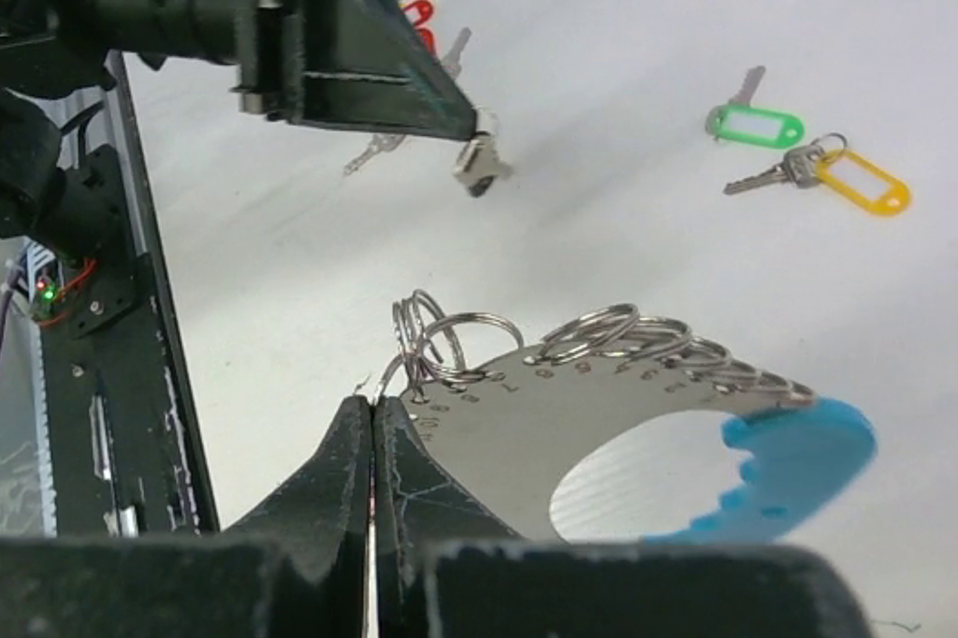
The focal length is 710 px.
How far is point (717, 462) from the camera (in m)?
0.346
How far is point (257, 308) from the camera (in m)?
0.513
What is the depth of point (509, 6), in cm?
52.7
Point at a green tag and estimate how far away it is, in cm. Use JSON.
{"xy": [749, 126], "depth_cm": 40.7}
